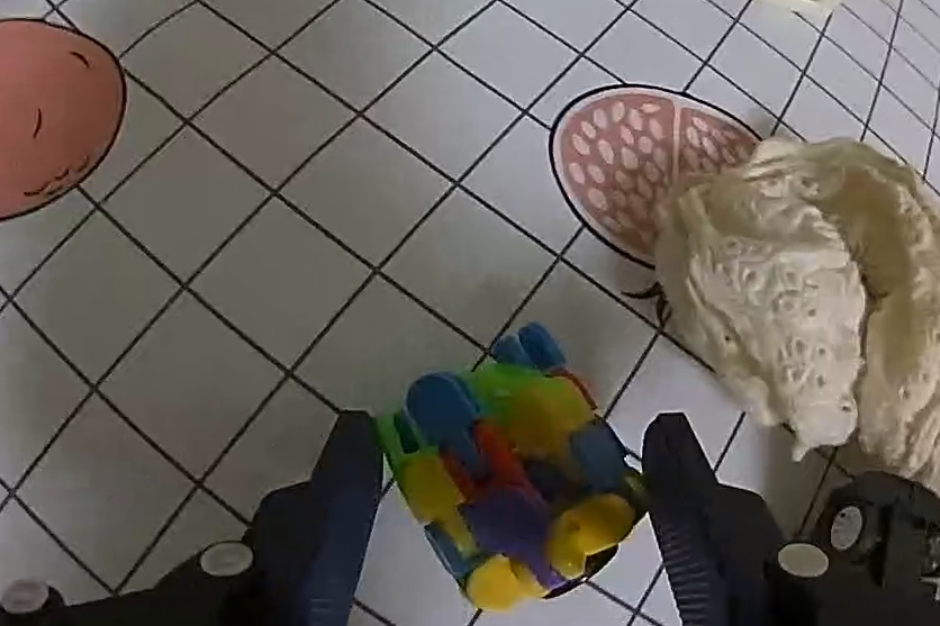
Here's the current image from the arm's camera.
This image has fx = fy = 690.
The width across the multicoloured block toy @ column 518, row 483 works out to 3.5 centimeters.
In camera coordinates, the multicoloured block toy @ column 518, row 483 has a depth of 10.5 centimeters.
